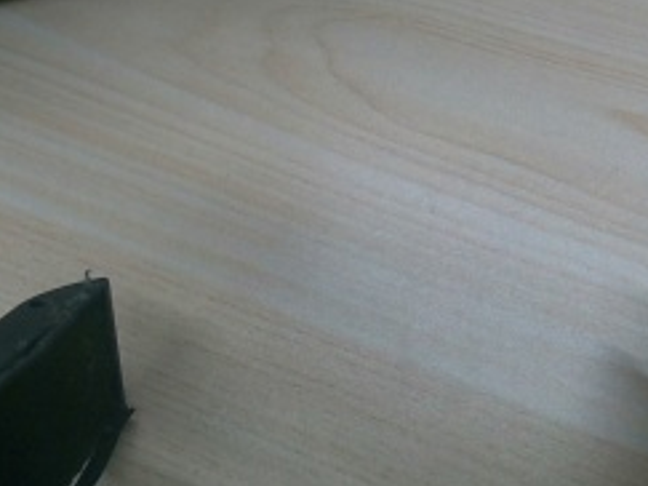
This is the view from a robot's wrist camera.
Quick one: depth of point [241, 436]? Answer in a sentence. -> The range from the camera to point [241, 436] is 9.4 cm.
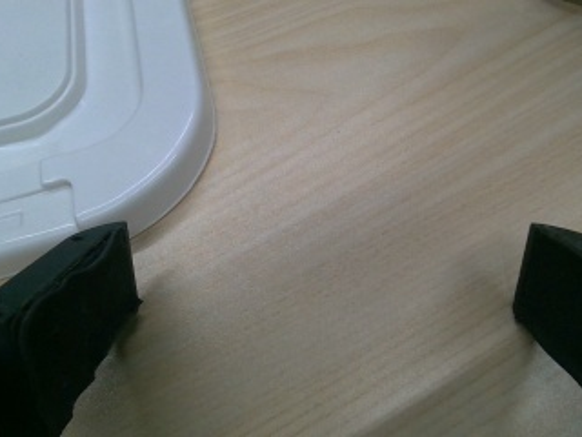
Quick one: depth of point [173, 268]? Answer in a sentence. -> The range from the camera to point [173, 268] is 10.3 cm.
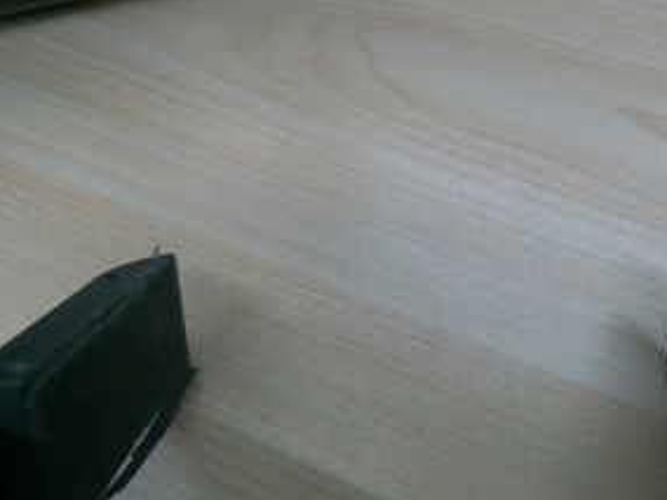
Quick one: depth of point [348, 416]? Answer in a sentence. -> The range from the camera to point [348, 416] is 9.4 cm.
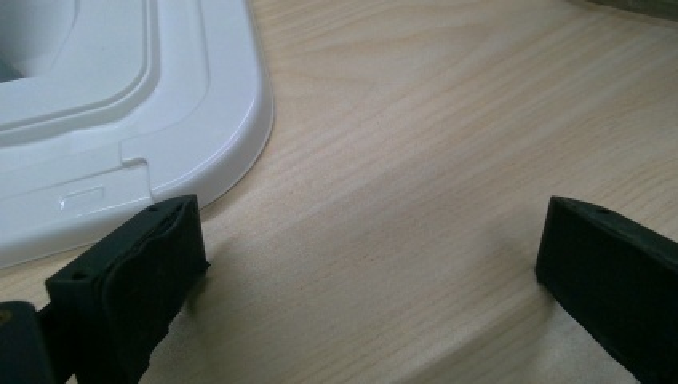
Quick one: depth of point [493, 248]? Answer in a sentence. -> The range from the camera to point [493, 248] is 10.1 cm.
